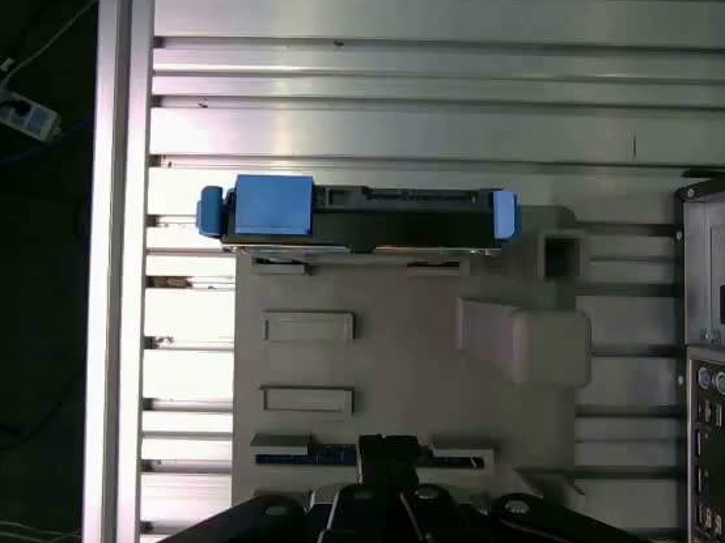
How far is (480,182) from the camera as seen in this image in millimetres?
341

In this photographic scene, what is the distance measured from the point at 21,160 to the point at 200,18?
40.82 inches

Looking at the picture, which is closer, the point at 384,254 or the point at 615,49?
the point at 384,254

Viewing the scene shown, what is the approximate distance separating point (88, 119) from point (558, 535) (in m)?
1.29

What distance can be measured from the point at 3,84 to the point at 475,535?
1.40 metres

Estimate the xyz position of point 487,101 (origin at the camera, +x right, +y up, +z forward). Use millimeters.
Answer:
(83, 113, 342)

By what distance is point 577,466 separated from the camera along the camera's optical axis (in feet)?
1.12

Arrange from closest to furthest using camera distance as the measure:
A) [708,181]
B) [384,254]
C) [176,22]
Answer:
[384,254] < [708,181] < [176,22]

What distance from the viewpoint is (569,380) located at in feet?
0.64

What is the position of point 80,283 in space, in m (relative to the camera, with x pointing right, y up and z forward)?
(-0.629, -0.026, 1.141)

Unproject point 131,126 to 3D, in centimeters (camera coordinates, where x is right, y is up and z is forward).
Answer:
(-15.3, 9.6, 33.7)

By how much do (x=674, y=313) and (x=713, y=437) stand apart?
7.8 cm

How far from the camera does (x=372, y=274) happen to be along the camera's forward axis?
1.078ft

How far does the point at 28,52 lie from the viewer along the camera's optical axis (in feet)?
3.74

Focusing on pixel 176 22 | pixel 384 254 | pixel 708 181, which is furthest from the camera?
pixel 176 22

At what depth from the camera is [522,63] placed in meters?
0.34

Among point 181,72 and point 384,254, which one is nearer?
point 384,254

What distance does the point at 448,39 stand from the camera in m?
0.34

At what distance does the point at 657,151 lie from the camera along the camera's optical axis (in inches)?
13.52

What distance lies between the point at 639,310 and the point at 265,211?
0.27 meters

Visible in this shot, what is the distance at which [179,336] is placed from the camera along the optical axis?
0.34 metres

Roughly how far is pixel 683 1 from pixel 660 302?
0.665 ft

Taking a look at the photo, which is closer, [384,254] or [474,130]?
[384,254]
